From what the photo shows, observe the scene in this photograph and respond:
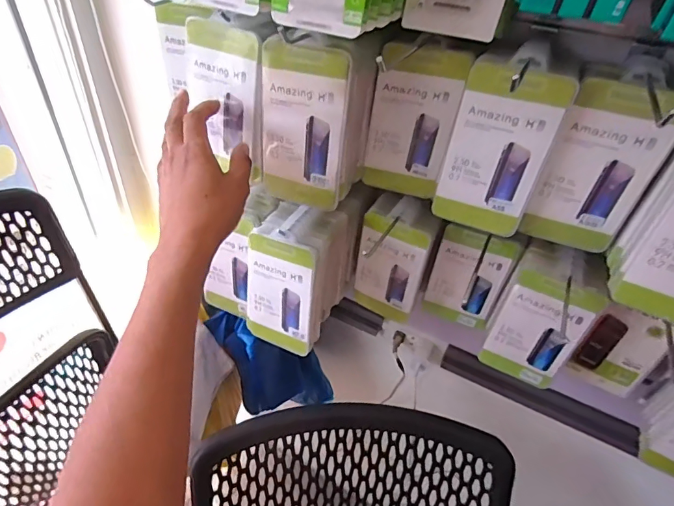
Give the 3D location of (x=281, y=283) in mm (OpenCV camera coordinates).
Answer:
(-70, 38, 531)

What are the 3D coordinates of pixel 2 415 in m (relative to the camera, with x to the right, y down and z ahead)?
(-0.588, 0.287, 0.715)

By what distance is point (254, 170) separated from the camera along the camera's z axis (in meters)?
0.50

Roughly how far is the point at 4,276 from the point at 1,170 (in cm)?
18.0

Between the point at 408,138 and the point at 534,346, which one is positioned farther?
the point at 534,346

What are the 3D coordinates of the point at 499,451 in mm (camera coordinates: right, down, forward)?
(239, 295, 673)

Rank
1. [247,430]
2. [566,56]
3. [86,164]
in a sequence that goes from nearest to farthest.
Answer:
1. [566,56]
2. [247,430]
3. [86,164]

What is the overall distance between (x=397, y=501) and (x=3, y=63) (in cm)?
118.2

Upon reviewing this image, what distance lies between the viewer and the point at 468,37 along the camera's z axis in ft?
1.29

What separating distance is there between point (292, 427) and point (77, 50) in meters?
0.70

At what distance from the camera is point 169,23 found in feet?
1.67

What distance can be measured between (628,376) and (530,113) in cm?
37.9

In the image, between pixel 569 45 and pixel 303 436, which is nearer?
pixel 569 45

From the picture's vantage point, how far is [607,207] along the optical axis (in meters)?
0.45

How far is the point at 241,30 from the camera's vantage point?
0.42 m

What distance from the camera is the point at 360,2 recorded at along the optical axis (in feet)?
1.06

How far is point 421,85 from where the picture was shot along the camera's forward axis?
0.45m

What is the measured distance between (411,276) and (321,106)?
0.26m

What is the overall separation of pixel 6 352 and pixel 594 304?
3.280 feet

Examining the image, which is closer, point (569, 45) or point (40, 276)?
point (569, 45)

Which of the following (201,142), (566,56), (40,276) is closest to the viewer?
(201,142)

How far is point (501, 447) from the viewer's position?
2.217ft

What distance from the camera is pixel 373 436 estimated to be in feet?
2.27
